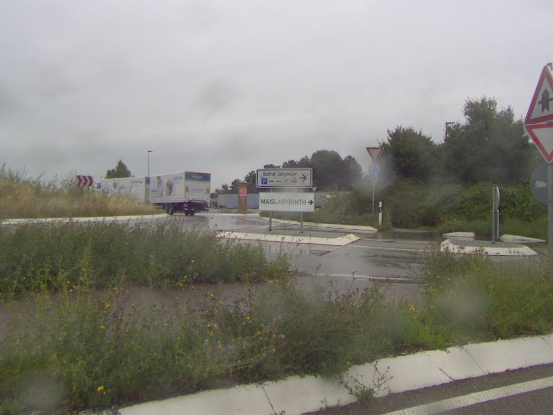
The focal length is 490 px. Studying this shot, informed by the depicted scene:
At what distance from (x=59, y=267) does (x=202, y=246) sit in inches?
78.3

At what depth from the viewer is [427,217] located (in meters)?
27.0

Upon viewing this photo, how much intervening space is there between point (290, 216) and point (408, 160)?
11.9 meters

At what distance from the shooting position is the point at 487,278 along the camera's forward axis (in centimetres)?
509

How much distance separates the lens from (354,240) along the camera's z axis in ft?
48.8

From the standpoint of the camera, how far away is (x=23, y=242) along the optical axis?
5.98 m

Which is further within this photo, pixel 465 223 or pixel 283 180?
pixel 465 223

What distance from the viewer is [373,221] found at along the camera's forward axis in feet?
75.8

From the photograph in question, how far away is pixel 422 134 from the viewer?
1701 inches

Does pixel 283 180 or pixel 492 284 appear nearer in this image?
pixel 492 284

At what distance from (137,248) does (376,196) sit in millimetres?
23249

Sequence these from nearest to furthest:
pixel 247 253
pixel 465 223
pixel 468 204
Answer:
pixel 247 253
pixel 465 223
pixel 468 204

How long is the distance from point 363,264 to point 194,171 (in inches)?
1270

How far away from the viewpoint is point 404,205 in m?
27.6

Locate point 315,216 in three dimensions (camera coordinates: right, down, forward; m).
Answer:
(2.00, 0.41, 25.81)

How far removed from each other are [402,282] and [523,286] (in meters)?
2.40

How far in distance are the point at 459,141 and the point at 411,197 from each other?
13.3ft

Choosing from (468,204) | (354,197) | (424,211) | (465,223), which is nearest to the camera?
(465,223)

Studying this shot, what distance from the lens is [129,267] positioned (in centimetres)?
660

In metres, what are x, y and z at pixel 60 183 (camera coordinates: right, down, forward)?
(-10.94, -1.16, 23.68)

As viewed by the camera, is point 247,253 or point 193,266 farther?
point 247,253

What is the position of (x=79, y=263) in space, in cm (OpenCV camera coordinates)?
(-255, 70, 609)

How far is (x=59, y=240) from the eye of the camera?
20.1 ft
